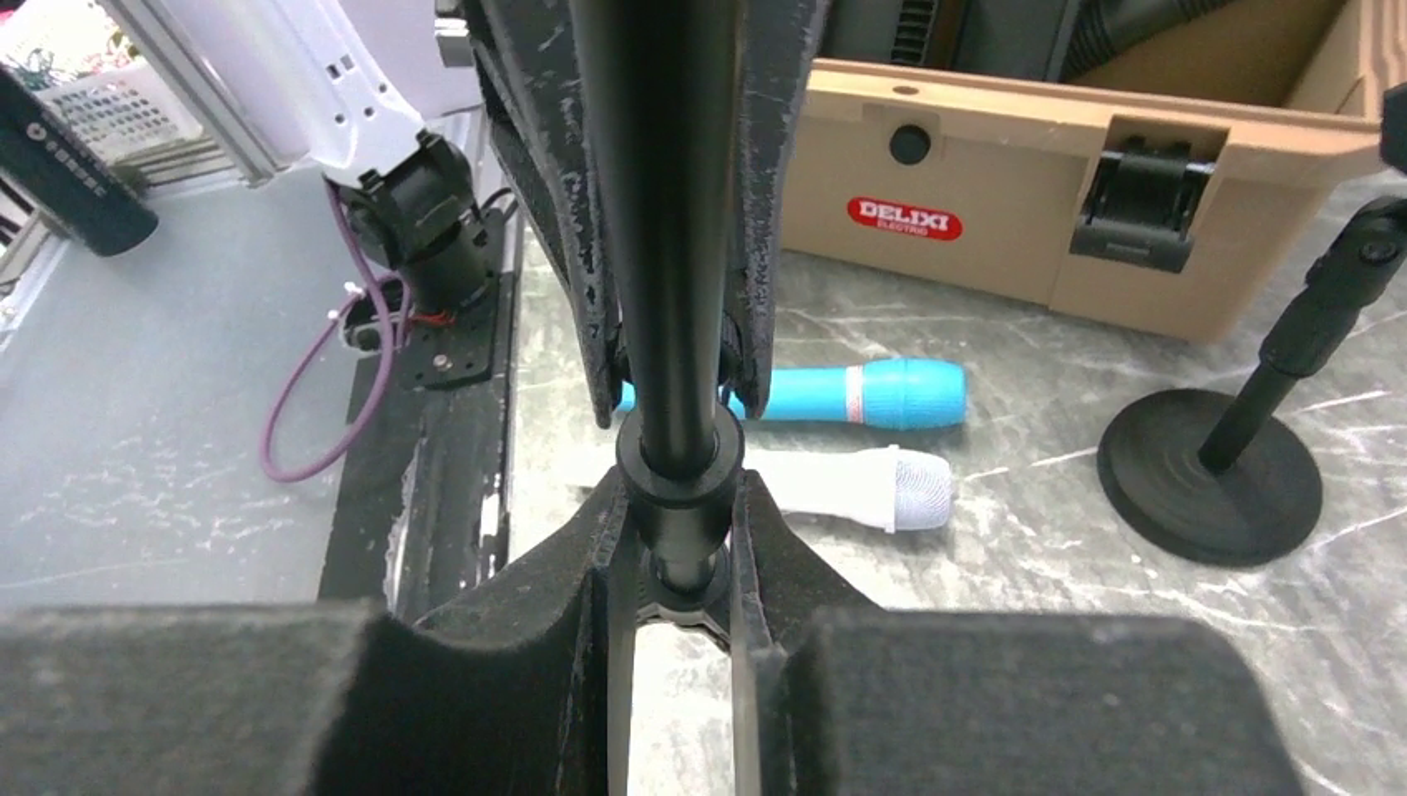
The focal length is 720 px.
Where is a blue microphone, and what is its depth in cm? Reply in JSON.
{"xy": [891, 393], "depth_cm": 43.8}
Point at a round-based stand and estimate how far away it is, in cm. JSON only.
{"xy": [1233, 518], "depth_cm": 38.2}
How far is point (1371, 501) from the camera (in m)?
0.390
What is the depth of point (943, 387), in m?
0.432
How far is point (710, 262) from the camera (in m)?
0.074
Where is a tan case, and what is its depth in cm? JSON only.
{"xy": [1306, 57], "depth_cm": 46.4}
